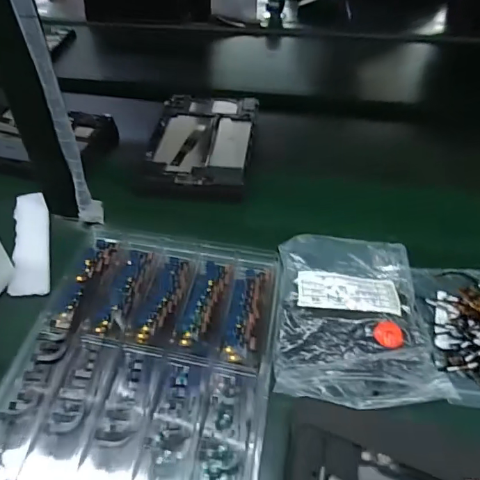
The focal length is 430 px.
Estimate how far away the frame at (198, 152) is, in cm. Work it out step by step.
Edges: (147, 146), (251, 146)
Actual size ≈ 15.6 cm
Size in the image = 251 - 147 = 104 px
Depth = focal length × actual size / size in the image = 430 × 15.6 / 104 = 64.5 cm
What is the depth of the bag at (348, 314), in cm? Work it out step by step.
Edges: (274, 391), (456, 392)
Actual size ≈ 17.4 cm
Size in the image = √((456 - 274)² + (392 - 391)²) = 182 px
Depth = focal length × actual size / size in the image = 430 × 17.4 / 182 = 41.1 cm
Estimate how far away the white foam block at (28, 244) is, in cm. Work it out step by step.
Edges: (28, 193), (28, 296)
Actual size ≈ 12.3 cm
Size in the image = 296 - 193 = 103 px
Depth = focal length × actual size / size in the image = 430 × 12.3 / 103 = 51.3 cm
